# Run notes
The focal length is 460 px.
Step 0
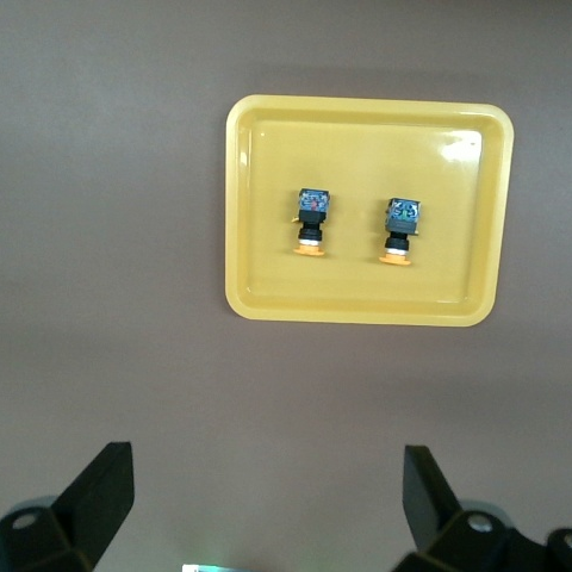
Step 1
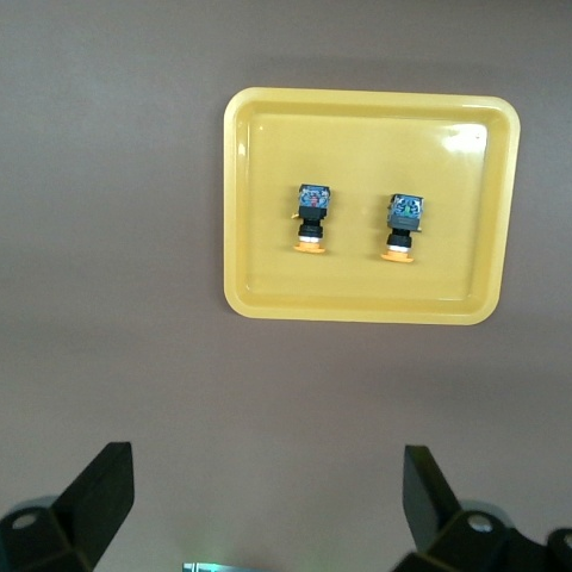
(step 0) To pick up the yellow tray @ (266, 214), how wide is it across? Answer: About 33.4 centimetres.
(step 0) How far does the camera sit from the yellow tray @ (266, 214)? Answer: The yellow tray @ (266, 214) sits about 57.6 centimetres away.
